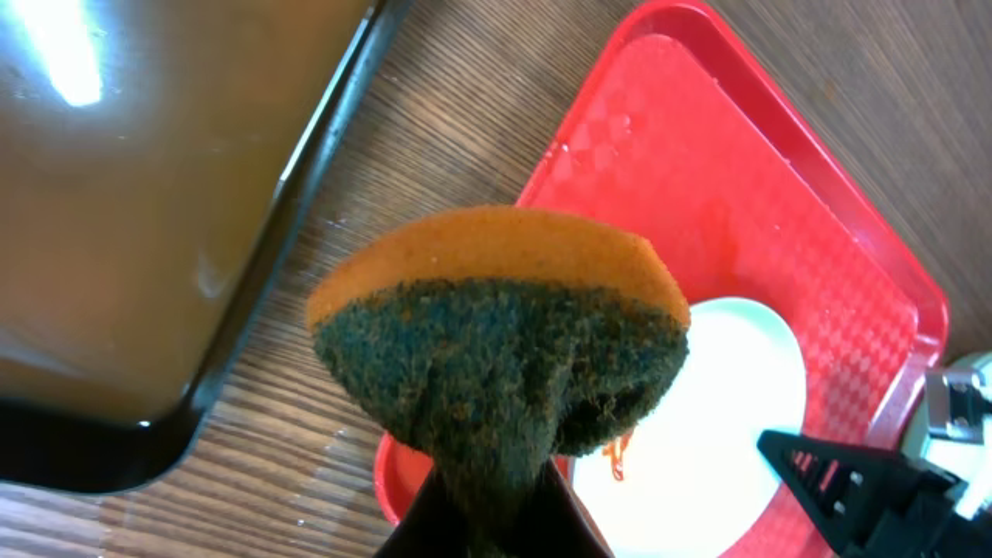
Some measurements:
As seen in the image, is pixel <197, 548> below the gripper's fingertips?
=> Yes
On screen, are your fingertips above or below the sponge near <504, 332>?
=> Below
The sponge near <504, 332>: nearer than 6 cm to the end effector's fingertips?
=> Yes
